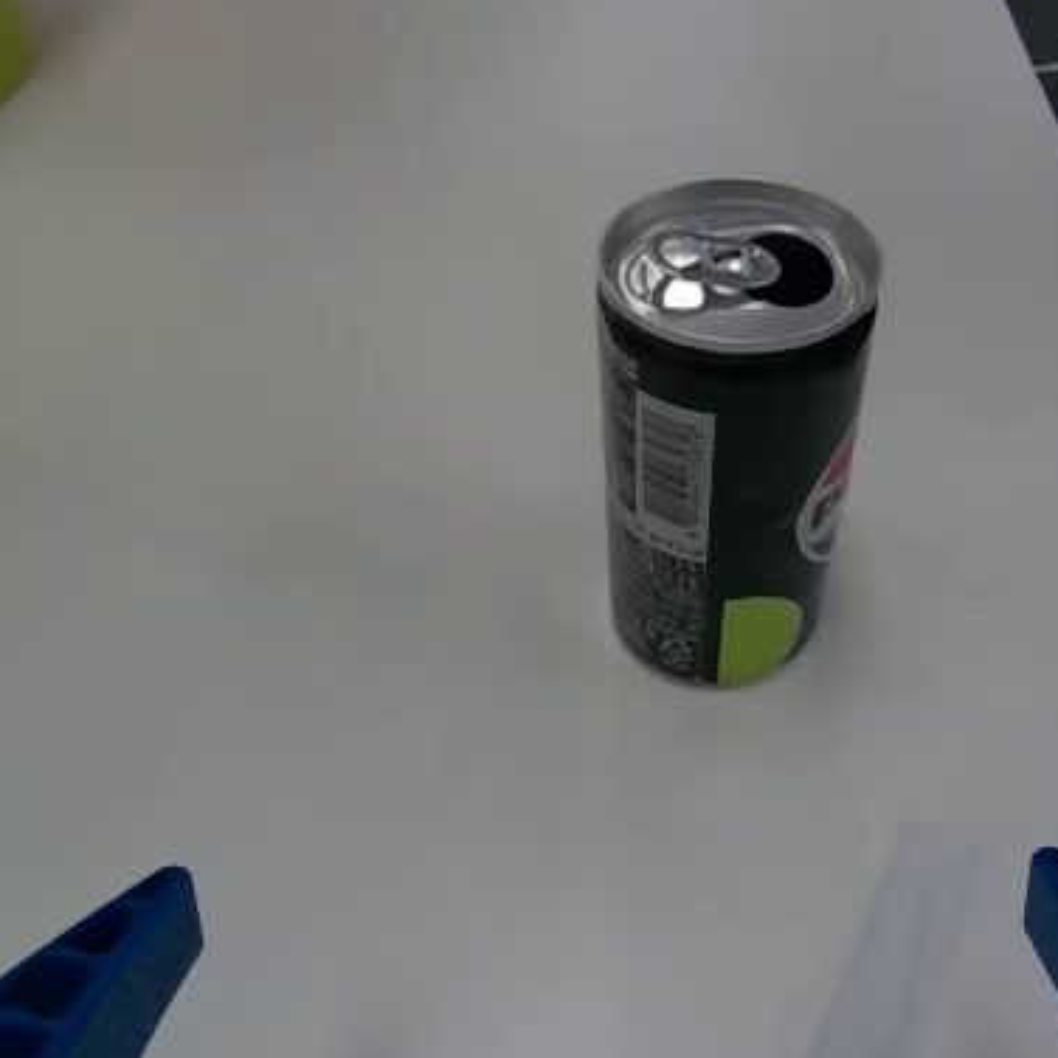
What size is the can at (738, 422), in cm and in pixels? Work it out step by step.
Real span ≈ 11.0 cm
Edge pixels: (738, 181), (738, 682)
Span in pixels = 682 − 181 = 501 px
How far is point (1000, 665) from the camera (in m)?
0.264
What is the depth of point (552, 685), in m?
0.263
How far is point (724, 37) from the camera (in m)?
0.475
